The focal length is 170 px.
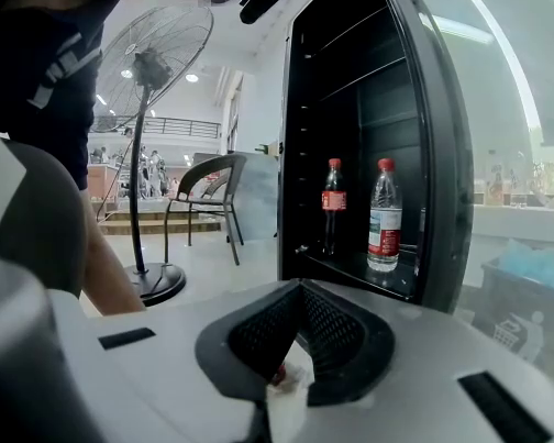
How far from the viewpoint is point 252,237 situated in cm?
162.6

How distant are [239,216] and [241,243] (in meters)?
0.255

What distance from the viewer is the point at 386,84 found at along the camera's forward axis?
363mm

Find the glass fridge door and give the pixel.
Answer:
(497, 145)

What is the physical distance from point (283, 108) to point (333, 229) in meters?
0.365

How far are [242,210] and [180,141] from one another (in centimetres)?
684.1

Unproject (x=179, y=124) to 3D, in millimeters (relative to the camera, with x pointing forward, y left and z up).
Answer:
(5978, 4300, 3955)

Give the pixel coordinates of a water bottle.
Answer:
(386, 214)

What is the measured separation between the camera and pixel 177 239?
1.604 m

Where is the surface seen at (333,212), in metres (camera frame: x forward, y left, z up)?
(0.385, -0.137, 0.020)

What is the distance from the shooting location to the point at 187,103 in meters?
5.707

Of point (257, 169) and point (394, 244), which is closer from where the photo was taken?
point (394, 244)

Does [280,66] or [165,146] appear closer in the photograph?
[280,66]

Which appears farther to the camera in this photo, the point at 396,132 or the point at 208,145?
the point at 208,145

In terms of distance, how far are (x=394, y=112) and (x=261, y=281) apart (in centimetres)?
92.6

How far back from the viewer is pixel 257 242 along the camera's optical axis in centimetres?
156.5

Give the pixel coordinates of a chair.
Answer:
[206,199]

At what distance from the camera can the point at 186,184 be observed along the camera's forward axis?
88.6 centimetres

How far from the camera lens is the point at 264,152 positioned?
182.9cm

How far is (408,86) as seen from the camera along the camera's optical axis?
1.002 feet
